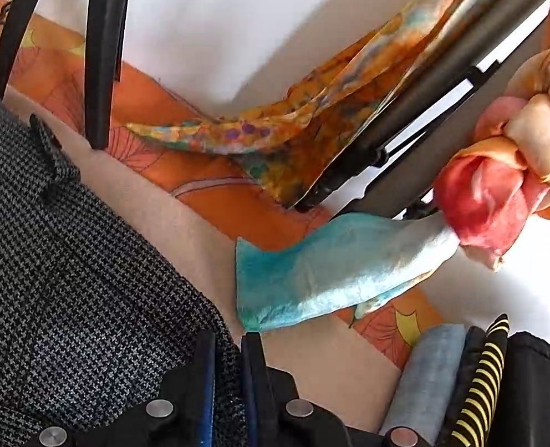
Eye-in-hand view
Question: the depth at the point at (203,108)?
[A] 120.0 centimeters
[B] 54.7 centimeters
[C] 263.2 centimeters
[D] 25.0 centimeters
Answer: [D] 25.0 centimeters

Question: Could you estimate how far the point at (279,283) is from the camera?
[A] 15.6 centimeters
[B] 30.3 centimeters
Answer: [A] 15.6 centimeters

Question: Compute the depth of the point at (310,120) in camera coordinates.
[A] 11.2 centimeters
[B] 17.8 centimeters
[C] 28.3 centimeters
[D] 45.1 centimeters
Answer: [B] 17.8 centimeters

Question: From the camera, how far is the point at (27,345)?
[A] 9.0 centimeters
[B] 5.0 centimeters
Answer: [A] 9.0 centimeters

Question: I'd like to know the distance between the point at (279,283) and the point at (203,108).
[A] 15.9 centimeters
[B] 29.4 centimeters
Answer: [A] 15.9 centimeters

